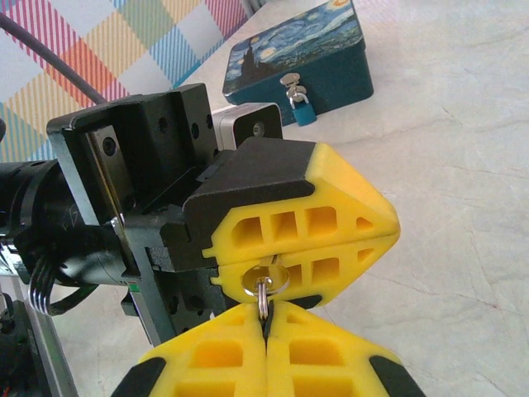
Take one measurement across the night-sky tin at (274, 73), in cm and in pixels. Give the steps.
Real span: about 17.1 cm
Edge pixels: (222, 91), (365, 44)
Span in pixels = sqrt((365 - 222)^2 + (91 - 44)^2) = 151 px
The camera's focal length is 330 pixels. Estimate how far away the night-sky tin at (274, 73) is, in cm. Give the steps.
Depth = focal length * real span / span in pixels = 330 * 17.1 / 151 = 37.4 cm
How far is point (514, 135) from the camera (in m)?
0.28
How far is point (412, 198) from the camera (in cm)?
28.7
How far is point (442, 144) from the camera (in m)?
0.31
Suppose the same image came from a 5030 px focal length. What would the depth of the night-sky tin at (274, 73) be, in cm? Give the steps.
Depth = focal length * real span / span in pixels = 5030 * 17.1 / 151 = 569.6 cm
